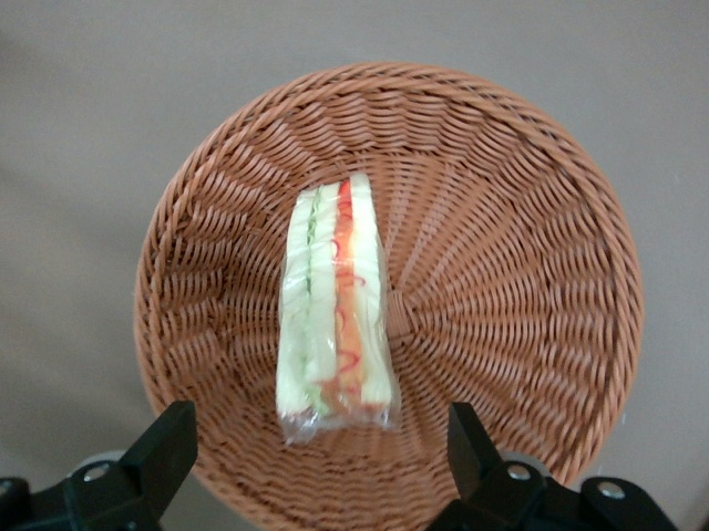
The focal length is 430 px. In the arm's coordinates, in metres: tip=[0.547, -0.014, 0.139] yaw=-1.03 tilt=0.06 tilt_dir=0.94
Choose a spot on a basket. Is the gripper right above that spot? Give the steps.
Basket: at (515, 298)
Where the gripper would land: (328, 395)
Gap right in the picture ≈ 0.114 m
Gap up in the picture ≈ 0.020 m
Picture right, in the arm's axes = (cos(yaw), sin(yaw)) = (cos(-1.03), sin(-1.03)) = (0.515, -0.857)
Picture up, in the arm's axes = (-sin(yaw), cos(yaw)) = (0.857, 0.515)
Move = gap right × picture right + gap up × picture up = 0.114 × (0.515, -0.857) + 0.020 × (0.857, 0.515) = (0.076, -0.087) m
Target = tip + move = (0.547, -0.014) + (0.076, -0.087) = (0.623, -0.101) m
Length of the move = √(0.076² + (-0.087)²) = 0.116 m
Lined up (within 0.02 m)? 0.116 ≥ 0.02, so no
